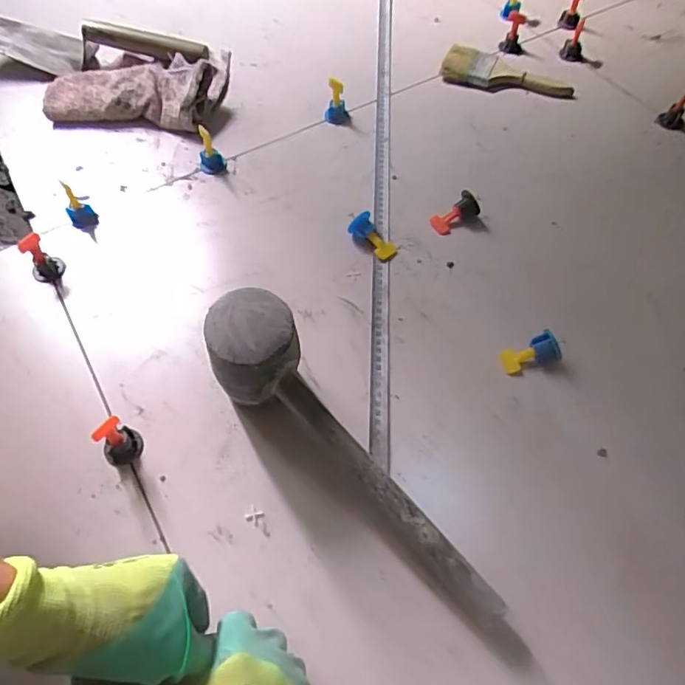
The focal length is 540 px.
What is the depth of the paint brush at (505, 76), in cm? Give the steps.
Edge pixels: (442, 62), (573, 89)
Real size across the line of sight: about 18.2 cm
Size in the image = sqrt((573 - 442)^2 + (89 - 62)^2) = 134 px
Distance = focal length * real size / size in the image = 540 * 18.2 / 134 = 73.3 cm
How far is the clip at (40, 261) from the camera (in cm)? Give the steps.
Edge pixels: (20, 239), (60, 281)
Real size across the line of sight: about 6.4 cm
Size in the image = sqrt((60 - 20)^2 + (281 - 239)^2) = 58 px
Distance = focal length * real size / size in the image = 540 * 6.4 / 58 = 59.6 cm
